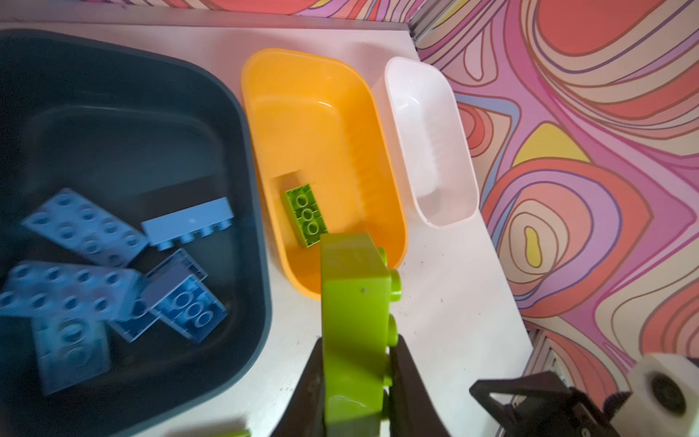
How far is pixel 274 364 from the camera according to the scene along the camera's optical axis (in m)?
0.26

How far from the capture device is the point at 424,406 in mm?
63

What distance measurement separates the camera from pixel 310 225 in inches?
11.36

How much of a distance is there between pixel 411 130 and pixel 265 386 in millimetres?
418

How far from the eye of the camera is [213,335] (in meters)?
0.23

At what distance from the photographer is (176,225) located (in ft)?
0.67

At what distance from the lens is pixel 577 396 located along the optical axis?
8.19 inches

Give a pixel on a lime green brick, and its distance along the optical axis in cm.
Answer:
(351, 288), 6.7 cm

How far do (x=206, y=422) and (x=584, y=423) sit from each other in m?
0.31

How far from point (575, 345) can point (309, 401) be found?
747 millimetres

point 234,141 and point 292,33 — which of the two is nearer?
point 234,141

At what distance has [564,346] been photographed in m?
0.57

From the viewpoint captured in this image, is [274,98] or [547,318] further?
[547,318]

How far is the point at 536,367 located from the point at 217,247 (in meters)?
0.69

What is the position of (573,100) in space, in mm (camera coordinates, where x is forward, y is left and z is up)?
(410, -372, 178)

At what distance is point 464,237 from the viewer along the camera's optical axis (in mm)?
485

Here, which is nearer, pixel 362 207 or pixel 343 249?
pixel 343 249

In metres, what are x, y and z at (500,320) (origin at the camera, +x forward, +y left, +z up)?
(0.503, -0.307, -0.205)
